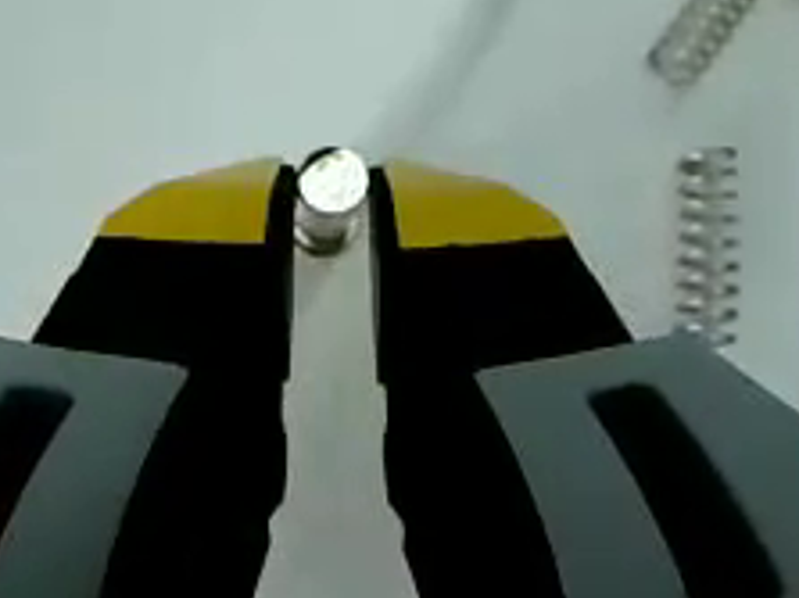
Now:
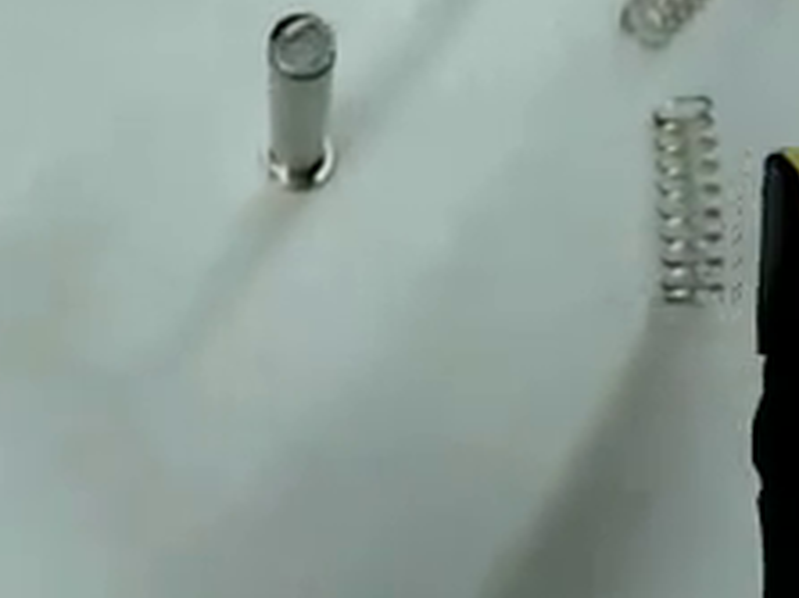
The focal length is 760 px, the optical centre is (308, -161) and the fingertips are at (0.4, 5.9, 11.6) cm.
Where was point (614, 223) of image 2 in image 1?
[638, 278]
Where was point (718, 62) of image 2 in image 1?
[743, 103]
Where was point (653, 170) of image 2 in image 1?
[677, 224]
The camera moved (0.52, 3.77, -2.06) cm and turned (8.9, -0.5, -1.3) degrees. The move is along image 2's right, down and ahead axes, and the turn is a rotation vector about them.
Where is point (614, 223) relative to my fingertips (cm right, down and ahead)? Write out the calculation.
Same point in image 1: (638, 278)
Lens distortion: too large to triangulate
Depth by eye ≈ 15.1 cm
Right of the camera ≈ 7.2 cm
Down from the camera ≈ 9.0 cm
From the fingertips = (right, down, depth) - fingertips = (7.2, 9.0, 15.1) - (0.4, 5.9, 11.6) = (6.8, 3.1, 3.5) cm
Between the fingers? no
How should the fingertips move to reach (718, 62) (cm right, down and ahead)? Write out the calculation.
Same point in image 1: (743, 103)
Lens distortion: too large to triangulate
Depth by eye ≈ 18.2 cm
Right of the camera ≈ 11.4 cm
Down from the camera ≈ 6.2 cm
From the fingertips = (right, down, depth) - fingertips = (11.4, 6.2, 18.2) - (0.4, 5.9, 11.6) = (11.0, 0.3, 6.6) cm
Between the fingers? no
